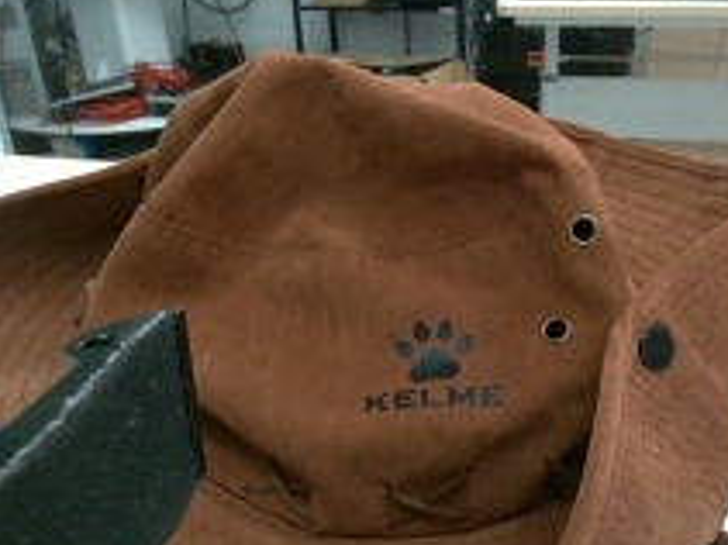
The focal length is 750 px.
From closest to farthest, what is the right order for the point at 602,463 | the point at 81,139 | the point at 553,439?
1. the point at 602,463
2. the point at 553,439
3. the point at 81,139

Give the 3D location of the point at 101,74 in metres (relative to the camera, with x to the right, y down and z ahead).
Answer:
(-0.995, -0.760, 3.057)

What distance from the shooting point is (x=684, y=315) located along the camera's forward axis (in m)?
0.183

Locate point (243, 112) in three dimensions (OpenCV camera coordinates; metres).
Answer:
(-0.031, -0.043, 0.208)

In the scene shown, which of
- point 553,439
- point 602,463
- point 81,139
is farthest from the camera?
point 81,139

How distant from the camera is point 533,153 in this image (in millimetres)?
191

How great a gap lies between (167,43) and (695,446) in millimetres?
3479

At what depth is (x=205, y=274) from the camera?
0.216 meters

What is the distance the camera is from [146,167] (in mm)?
307

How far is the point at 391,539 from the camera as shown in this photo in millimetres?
189

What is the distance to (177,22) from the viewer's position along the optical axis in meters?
3.455

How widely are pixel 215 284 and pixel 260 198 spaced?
1.07 inches

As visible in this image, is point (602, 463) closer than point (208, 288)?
Yes

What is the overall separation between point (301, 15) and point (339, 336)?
10.921 feet

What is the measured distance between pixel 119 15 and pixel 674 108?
2117 millimetres

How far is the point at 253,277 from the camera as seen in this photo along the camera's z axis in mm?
215

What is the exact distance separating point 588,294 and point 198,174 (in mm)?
109

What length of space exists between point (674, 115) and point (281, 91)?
177.5 cm

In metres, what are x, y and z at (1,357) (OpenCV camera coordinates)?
(-0.129, 0.031, 0.285)

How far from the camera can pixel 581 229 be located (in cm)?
18.9

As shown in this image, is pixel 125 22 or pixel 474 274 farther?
pixel 125 22

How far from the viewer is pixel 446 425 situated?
0.183 metres
